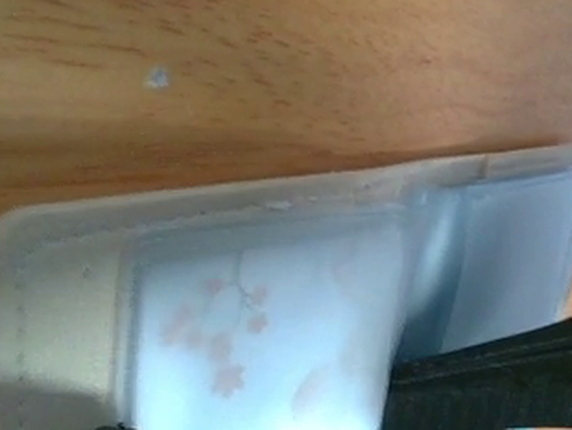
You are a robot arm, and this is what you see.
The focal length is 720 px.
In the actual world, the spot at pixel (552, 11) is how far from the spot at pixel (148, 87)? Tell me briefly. It's about 0.107 meters.
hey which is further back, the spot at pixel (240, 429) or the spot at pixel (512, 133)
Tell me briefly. The spot at pixel (512, 133) is further away.
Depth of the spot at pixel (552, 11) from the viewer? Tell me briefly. Approximately 0.159 meters.
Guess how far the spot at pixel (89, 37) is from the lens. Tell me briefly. Roughly 0.084 meters.
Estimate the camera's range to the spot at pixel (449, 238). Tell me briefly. It's 0.145 meters away.
